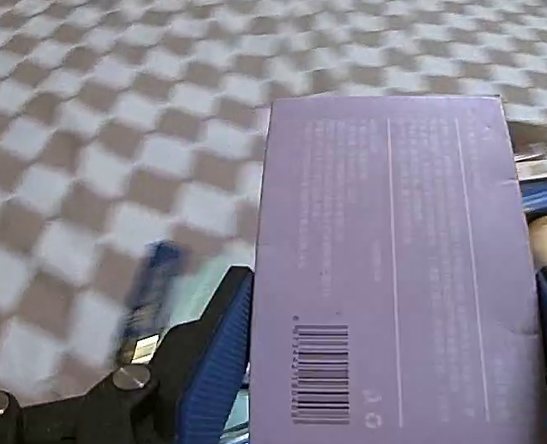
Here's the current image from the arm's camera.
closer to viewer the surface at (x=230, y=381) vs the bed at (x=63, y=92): The surface at (x=230, y=381)
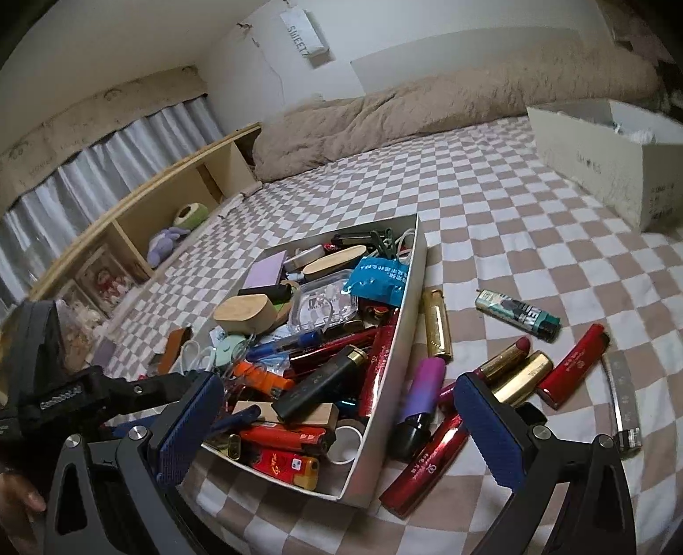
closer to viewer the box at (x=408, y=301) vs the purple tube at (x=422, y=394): The purple tube
